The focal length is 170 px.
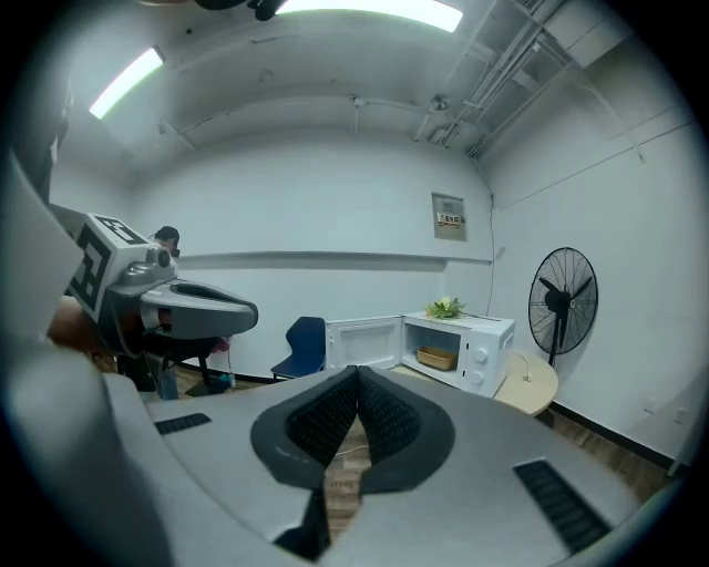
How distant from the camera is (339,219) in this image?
63.29 inches

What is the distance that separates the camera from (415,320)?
707 millimetres

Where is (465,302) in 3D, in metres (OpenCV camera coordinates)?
(1.323, 0.242, 1.811)

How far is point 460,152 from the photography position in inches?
72.18

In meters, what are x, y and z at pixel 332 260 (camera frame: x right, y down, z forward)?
(-0.245, -0.230, 1.713)

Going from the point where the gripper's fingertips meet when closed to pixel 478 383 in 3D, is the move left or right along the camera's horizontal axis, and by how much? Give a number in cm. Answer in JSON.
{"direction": "right", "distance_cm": 40.4}

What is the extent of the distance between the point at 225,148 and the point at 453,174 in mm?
3000

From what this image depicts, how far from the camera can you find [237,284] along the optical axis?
1579 millimetres

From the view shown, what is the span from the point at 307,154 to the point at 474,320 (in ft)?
7.056

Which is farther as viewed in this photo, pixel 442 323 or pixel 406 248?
pixel 406 248

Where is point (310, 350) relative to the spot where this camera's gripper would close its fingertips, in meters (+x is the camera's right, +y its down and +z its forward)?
(-0.459, 0.637, 1.499)

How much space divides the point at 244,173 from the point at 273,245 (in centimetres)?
99.2

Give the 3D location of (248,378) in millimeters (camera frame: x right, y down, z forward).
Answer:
(-1247, 1104, 1586)

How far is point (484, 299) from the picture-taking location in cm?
181.0

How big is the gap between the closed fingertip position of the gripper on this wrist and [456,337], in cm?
89.4

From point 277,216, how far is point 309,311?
1031 mm

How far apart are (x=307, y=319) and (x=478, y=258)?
2.118 metres

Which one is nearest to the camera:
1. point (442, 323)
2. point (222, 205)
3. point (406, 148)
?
point (442, 323)

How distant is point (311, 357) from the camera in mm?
1569

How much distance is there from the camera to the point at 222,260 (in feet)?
5.099

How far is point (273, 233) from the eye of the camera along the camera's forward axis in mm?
1529

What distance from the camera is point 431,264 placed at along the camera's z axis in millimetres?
1861

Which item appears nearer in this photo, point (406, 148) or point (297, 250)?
point (297, 250)

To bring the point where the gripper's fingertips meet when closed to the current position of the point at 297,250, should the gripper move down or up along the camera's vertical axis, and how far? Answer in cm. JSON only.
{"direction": "up", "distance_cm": 36.4}

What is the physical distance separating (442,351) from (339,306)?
1168 mm

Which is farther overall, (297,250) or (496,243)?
(496,243)

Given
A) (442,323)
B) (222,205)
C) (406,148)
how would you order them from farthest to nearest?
(406,148)
(222,205)
(442,323)
